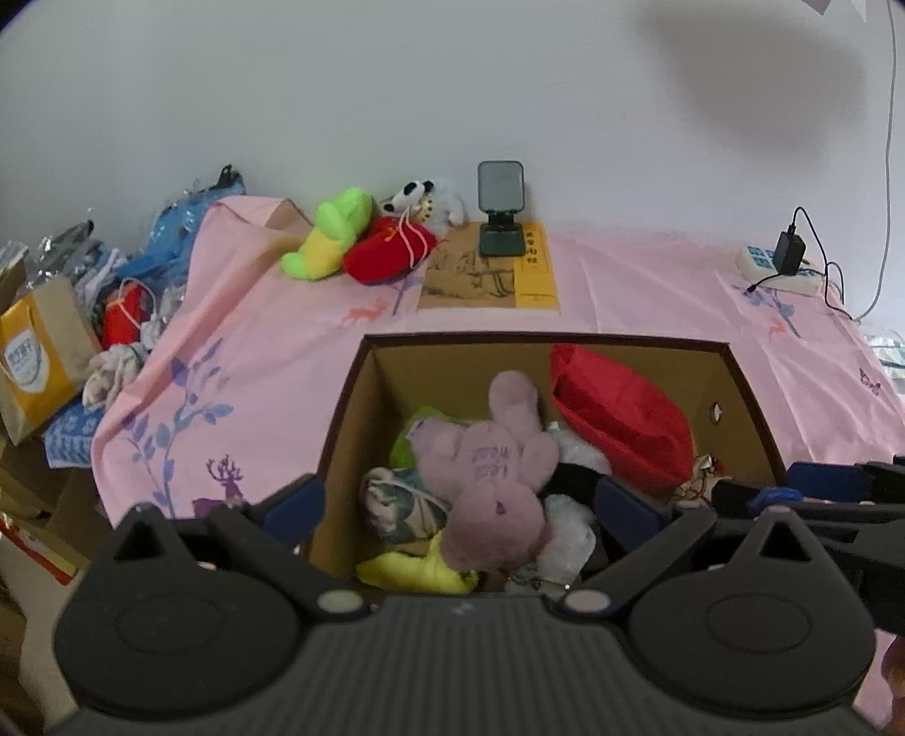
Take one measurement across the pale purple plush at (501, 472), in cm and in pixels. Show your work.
True size ≈ 9.0 cm
Endpoints: (432, 492), (558, 456)
Size in pixels = √((558 − 432)² + (492 − 456)²) = 131 px
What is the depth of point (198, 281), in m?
0.524
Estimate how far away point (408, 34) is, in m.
0.464
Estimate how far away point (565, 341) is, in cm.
33.1
